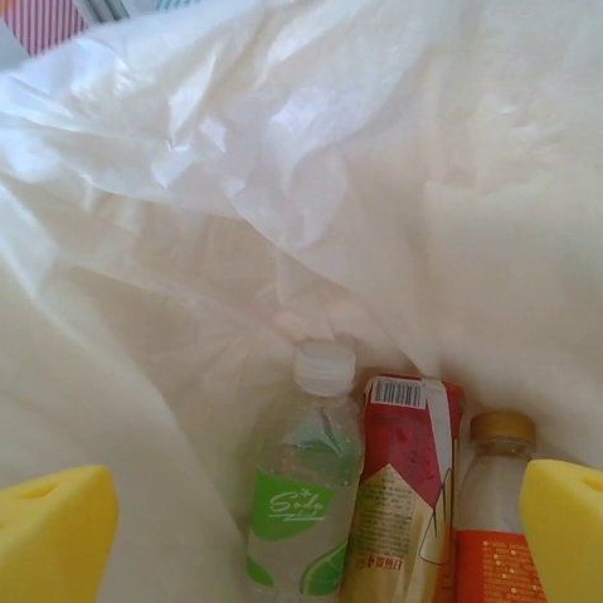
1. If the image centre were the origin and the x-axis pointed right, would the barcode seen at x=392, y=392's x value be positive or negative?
positive
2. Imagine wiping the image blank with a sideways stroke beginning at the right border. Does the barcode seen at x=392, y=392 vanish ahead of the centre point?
yes
